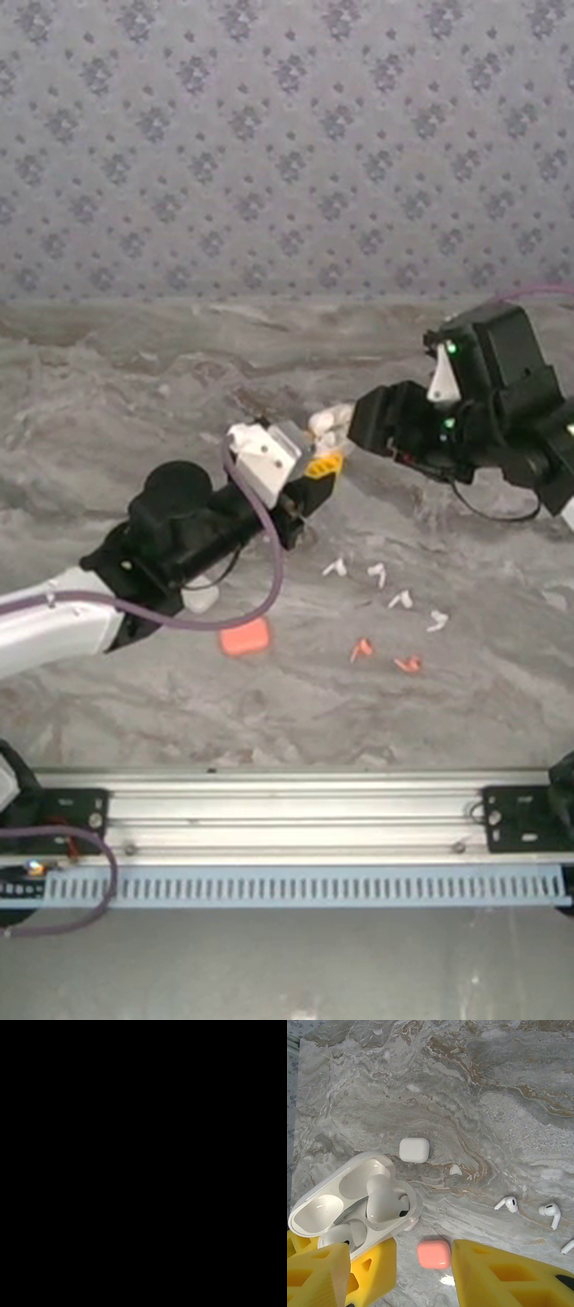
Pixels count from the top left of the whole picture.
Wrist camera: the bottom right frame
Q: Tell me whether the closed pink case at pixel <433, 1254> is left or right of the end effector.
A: right
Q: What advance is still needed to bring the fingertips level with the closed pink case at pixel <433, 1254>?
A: 0.211 m
